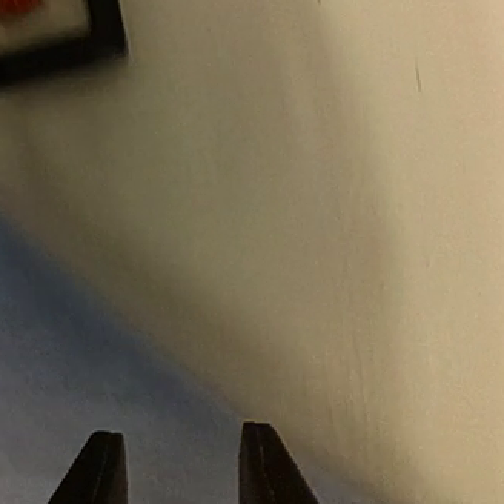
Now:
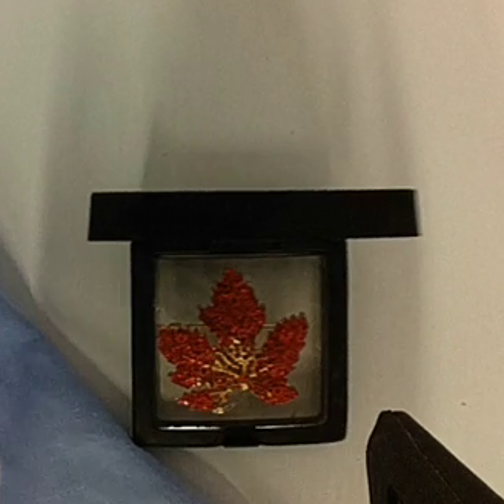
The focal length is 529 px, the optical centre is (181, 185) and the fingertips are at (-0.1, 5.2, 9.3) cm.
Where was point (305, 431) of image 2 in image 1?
[67, 48]
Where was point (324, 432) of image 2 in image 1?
[95, 44]
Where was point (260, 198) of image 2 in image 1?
out of view
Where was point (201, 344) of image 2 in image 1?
out of view
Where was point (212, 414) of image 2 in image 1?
out of view
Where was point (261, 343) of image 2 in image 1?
out of view
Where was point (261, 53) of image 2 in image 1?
out of view
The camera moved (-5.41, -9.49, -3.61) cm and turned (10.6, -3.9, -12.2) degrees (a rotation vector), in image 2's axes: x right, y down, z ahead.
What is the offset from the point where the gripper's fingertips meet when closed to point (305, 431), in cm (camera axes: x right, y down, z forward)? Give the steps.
Match in image 1: (67, 48)
Lens distortion: too large to triangulate
Depth by eye ≈ 15.9 cm
Right of the camera ≈ 4.1 cm
Down from the camera ≈ 8.1 cm
Offset = (right, down, depth) - fingertips = (4.1, 8.1, 15.9) - (-0.1, 5.2, 9.3) = (4.2, 2.9, 6.6) cm
Between the fingers? no
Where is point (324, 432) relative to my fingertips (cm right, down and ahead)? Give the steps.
Match in image 1: (95, 44)
Lens distortion: too large to triangulate
Depth by eye ≈ 15.8 cm
Right of the camera ≈ 4.8 cm
Down from the camera ≈ 8.2 cm
Offset = (right, down, depth) - fingertips = (4.8, 8.2, 15.8) - (-0.1, 5.2, 9.3) = (4.9, 3.0, 6.5) cm
Between the fingers? no
